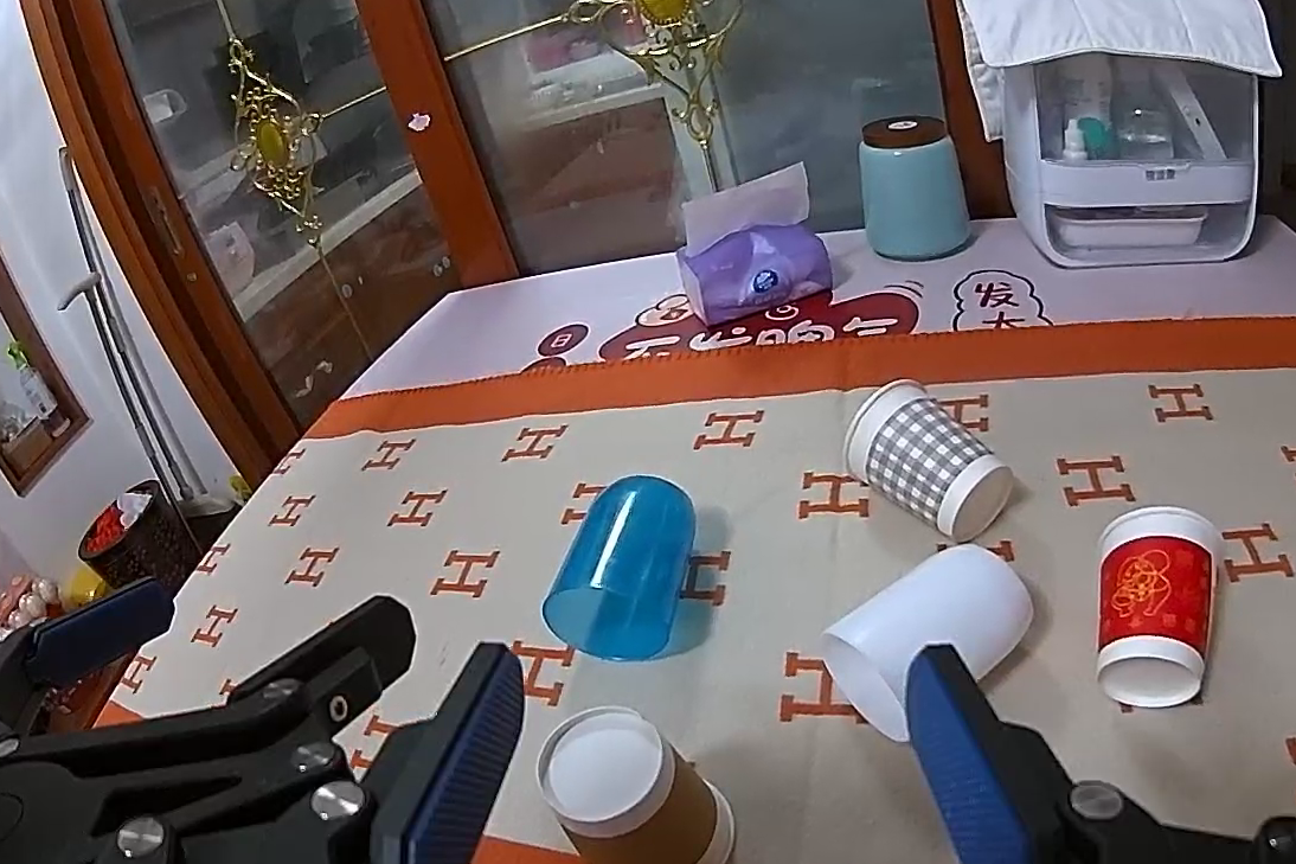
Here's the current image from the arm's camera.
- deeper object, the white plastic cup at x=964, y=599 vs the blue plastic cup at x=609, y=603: The blue plastic cup
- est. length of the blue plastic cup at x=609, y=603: 4.5 in
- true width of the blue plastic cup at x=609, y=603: 2.6 in
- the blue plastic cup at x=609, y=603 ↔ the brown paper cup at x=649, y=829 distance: 5.6 in
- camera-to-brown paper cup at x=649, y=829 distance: 10.0 in
